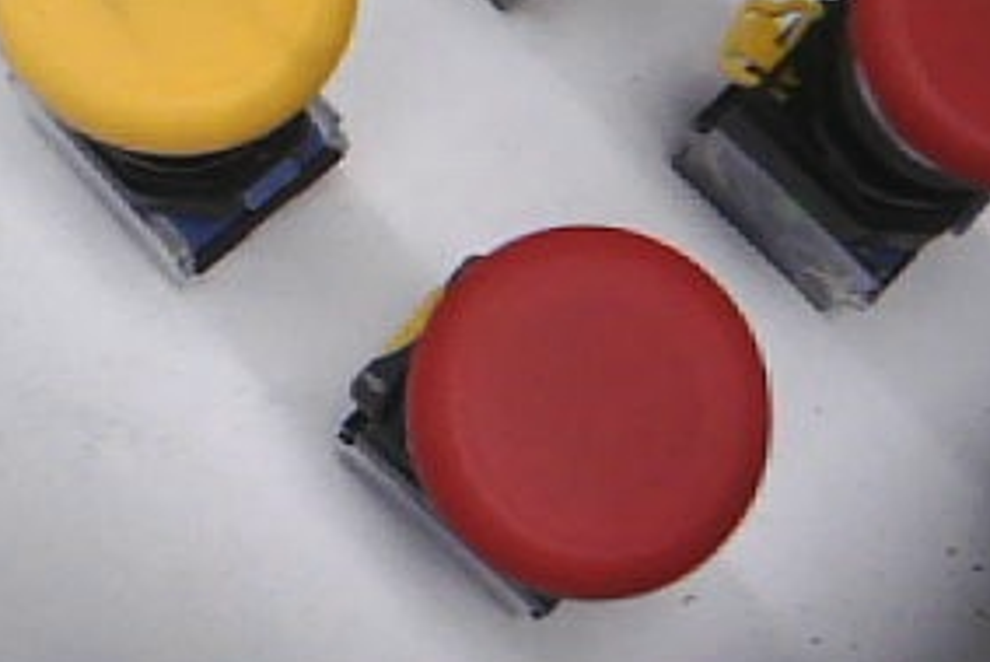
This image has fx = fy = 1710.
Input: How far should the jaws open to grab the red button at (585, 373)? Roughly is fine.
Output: Around 37 mm
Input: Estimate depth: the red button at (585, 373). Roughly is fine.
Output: Around 175 mm
